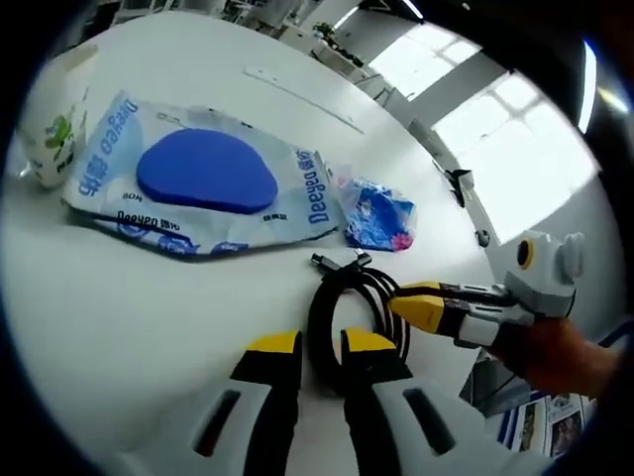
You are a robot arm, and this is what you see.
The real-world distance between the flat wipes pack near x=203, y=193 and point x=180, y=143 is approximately 5.0 cm.
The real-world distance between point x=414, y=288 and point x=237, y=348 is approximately 15.6 cm.
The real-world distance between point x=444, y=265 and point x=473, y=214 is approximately 206.6 cm.
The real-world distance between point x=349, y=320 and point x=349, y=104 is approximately 56.0 cm.
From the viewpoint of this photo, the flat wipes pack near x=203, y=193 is 11.9 cm away.
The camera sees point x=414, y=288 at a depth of 17.8 cm.
